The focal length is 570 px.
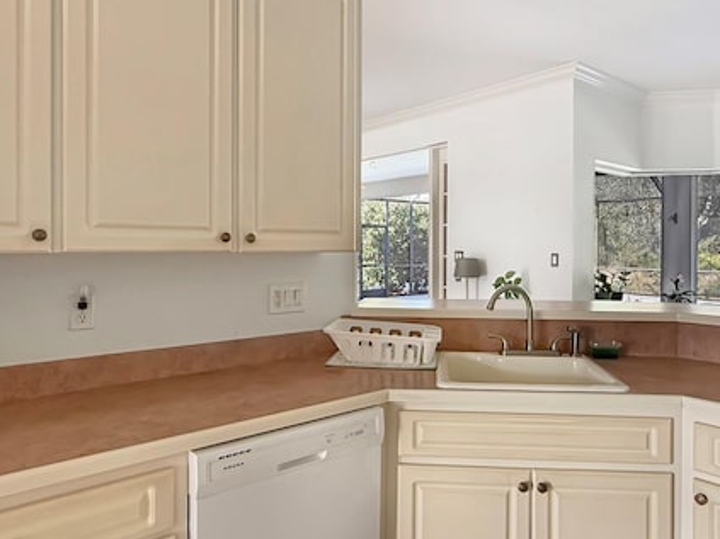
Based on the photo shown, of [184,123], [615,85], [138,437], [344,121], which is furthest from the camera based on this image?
[615,85]

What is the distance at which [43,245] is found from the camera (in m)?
1.46

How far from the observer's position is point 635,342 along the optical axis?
2.23 metres

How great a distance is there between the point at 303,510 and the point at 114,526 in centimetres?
48

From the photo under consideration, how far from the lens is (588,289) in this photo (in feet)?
14.3

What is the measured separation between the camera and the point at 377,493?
5.72ft

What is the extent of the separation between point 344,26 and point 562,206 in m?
2.79

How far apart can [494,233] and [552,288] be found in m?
0.74

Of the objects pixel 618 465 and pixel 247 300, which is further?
pixel 247 300

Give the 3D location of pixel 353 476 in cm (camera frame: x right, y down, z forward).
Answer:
(-2, 59, 168)

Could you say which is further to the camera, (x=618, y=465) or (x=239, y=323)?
(x=239, y=323)

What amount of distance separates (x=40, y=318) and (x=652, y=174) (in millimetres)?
4862

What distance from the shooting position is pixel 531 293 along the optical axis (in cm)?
459

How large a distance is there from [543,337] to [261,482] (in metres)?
1.28

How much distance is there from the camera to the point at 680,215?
16.3 ft

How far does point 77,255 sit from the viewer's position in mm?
1770

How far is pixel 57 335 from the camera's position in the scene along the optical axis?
175cm

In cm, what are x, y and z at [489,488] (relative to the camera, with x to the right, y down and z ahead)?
(39, 66, 174)

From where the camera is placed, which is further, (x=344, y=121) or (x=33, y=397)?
(x=344, y=121)

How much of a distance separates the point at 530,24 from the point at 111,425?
3118mm

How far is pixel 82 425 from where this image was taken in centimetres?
143

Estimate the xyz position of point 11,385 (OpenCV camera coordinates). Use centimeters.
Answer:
(-96, 32, 166)

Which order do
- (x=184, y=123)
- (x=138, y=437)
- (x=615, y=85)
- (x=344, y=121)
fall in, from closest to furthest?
(x=138, y=437)
(x=184, y=123)
(x=344, y=121)
(x=615, y=85)
